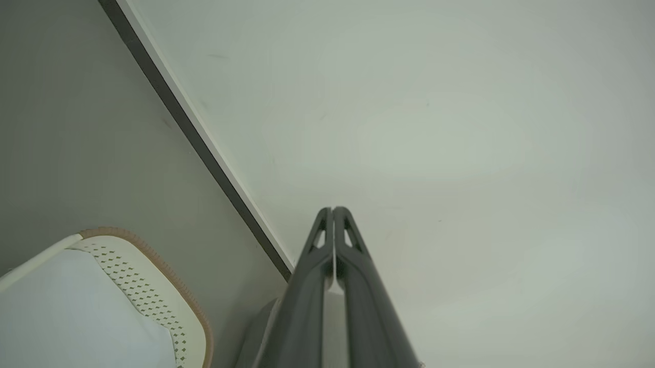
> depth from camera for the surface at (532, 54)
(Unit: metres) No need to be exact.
Somewhere near 0.49 metres.
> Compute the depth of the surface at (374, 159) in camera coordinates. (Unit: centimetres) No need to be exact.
Roughly 66 centimetres from the viewpoint.
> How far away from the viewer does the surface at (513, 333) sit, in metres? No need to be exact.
Roughly 1.04 metres.
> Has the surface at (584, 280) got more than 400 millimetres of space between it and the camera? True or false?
true
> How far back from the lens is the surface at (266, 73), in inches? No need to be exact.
Estimated at 22 inches.
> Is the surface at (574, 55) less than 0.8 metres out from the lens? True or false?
true
